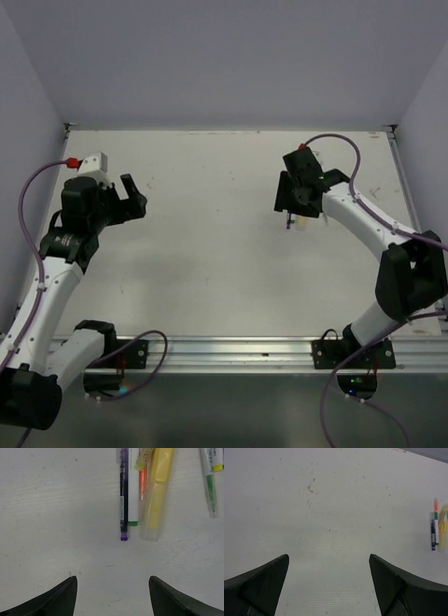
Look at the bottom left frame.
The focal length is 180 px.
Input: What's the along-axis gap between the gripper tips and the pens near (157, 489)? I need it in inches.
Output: About 4.5 in
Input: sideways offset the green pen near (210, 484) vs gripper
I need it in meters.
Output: 0.117 m right
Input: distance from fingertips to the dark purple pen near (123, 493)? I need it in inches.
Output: About 4.7 in
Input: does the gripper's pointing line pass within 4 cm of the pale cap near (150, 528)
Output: No
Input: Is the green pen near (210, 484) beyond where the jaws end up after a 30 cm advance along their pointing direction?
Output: No
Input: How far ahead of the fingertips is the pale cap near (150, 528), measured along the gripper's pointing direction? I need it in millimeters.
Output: About 97 mm
